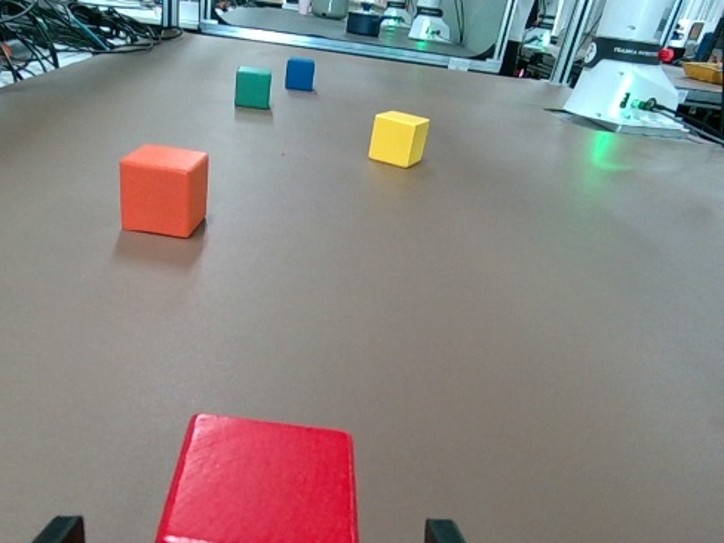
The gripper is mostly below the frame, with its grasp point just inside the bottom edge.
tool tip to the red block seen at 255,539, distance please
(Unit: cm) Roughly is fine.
Roughly 3 centimeters.
